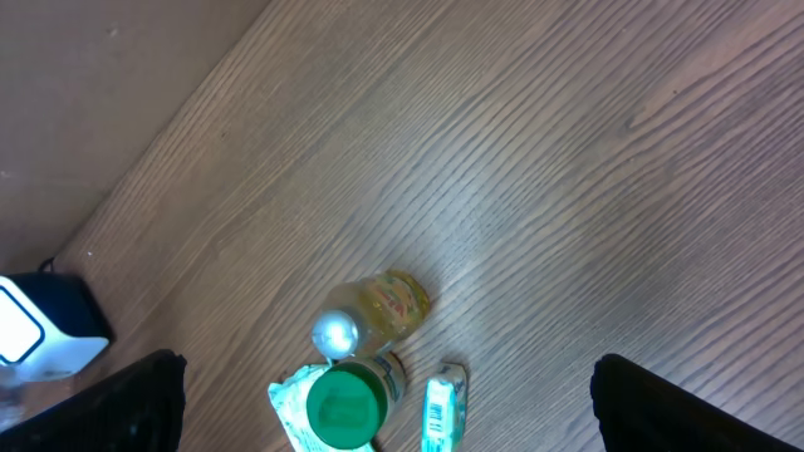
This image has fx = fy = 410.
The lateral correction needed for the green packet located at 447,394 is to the right.
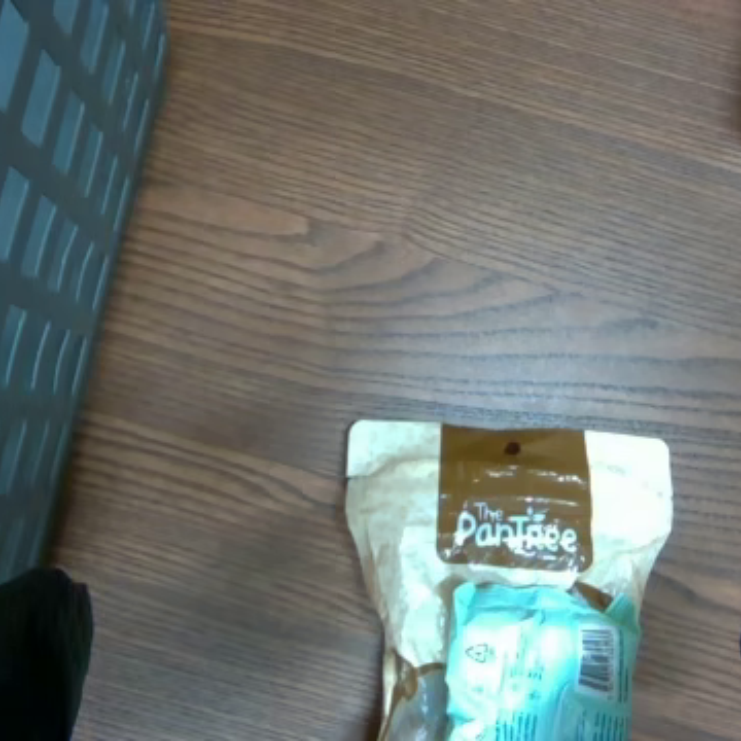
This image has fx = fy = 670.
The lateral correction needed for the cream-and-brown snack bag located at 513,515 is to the right.
